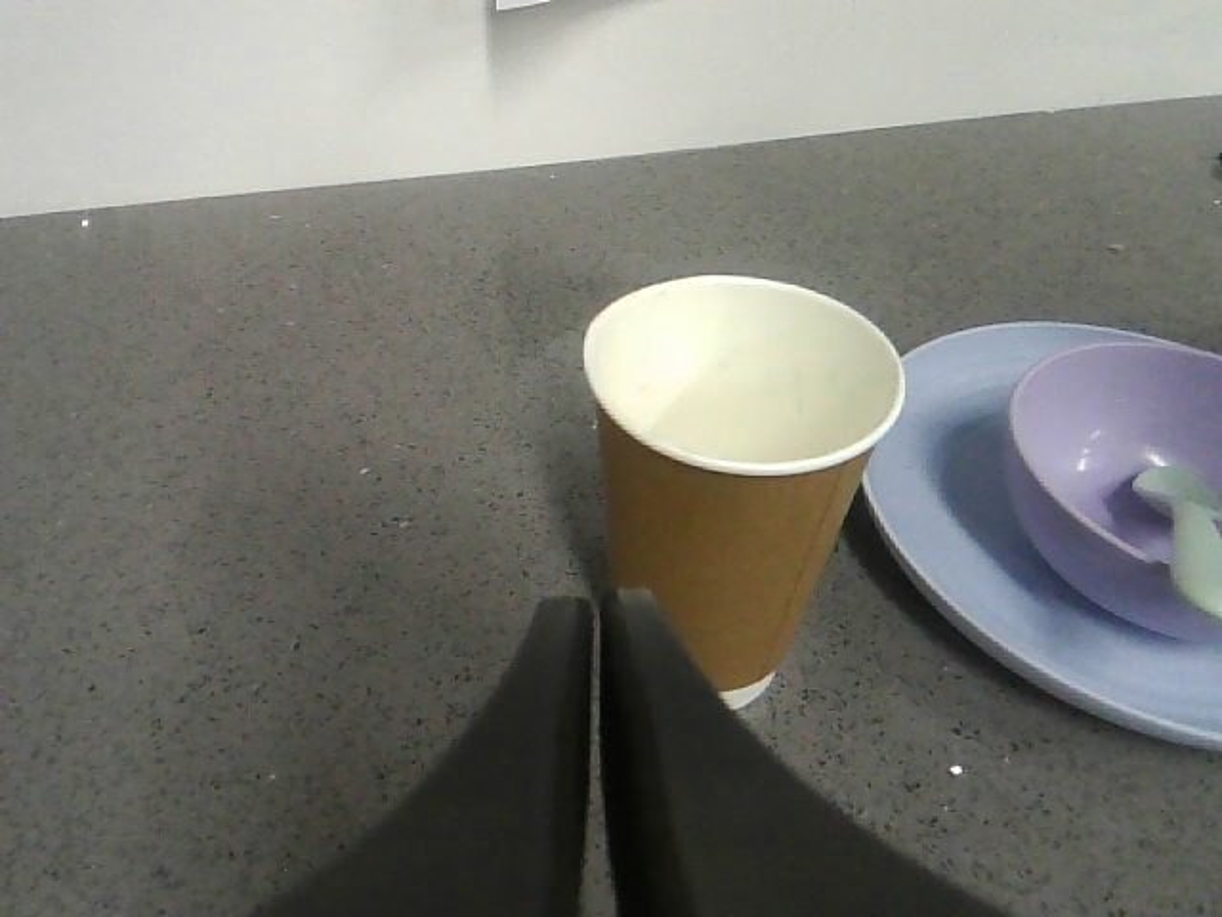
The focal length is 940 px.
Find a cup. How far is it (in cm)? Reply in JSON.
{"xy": [736, 518], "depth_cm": 24.6}
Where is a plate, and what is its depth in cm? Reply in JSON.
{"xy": [955, 554], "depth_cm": 35.4}
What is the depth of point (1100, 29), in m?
0.673
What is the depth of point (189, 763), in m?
0.301
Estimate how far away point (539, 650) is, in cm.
9.9
